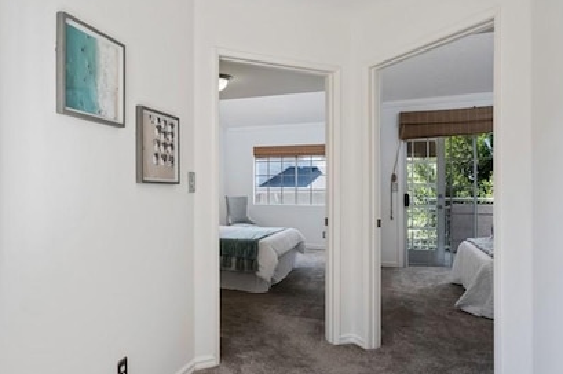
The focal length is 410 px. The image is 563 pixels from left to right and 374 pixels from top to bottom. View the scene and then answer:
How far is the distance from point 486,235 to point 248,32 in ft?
15.0

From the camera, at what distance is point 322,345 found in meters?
2.91

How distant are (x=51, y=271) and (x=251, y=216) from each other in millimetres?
6810

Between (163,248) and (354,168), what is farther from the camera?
(354,168)

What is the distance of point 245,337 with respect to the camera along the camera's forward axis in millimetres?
3000

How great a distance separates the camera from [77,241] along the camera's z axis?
4.92 feet

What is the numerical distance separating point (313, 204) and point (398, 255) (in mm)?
2271

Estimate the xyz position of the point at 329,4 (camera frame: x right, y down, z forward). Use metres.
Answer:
(0.30, -1.20, 2.79)

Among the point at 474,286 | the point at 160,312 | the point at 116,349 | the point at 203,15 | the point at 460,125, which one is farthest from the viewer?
the point at 460,125

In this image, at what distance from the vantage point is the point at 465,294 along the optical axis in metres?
3.87

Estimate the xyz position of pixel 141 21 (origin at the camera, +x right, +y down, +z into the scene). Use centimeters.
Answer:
(-68, -80, 192)

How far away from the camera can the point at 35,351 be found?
130cm

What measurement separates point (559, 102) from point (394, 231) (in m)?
4.48

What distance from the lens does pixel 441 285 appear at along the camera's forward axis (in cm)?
484

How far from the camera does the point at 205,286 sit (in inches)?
97.1

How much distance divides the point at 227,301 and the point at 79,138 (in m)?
2.78

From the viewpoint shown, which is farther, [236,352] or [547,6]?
[236,352]

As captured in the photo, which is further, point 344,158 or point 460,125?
point 460,125

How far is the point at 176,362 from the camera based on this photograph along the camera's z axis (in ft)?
7.29

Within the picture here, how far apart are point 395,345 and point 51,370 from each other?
230 centimetres

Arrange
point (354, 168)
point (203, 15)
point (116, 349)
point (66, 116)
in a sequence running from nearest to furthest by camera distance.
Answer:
point (66, 116)
point (116, 349)
point (203, 15)
point (354, 168)

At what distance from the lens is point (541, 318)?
190 centimetres

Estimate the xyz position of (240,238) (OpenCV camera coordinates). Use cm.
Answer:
(-47, 56, 446)
